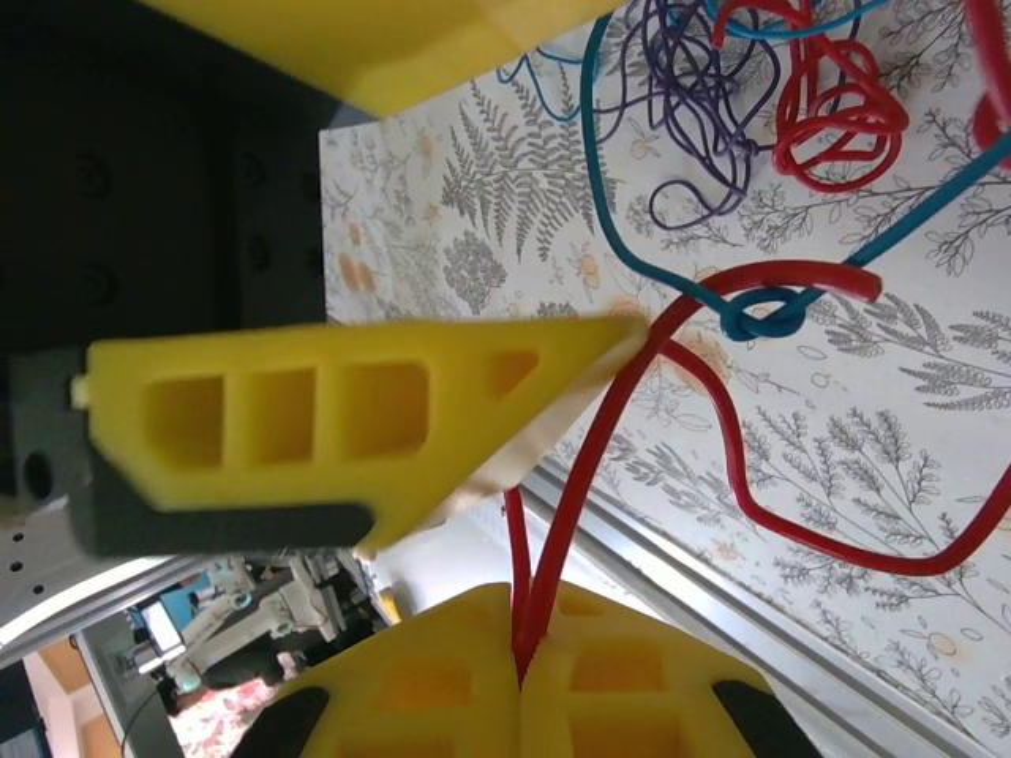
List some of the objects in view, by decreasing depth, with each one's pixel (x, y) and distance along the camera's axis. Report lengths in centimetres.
1. purple rope: [691, 89]; 23.0 cm
2. blue rope: [776, 30]; 19.4 cm

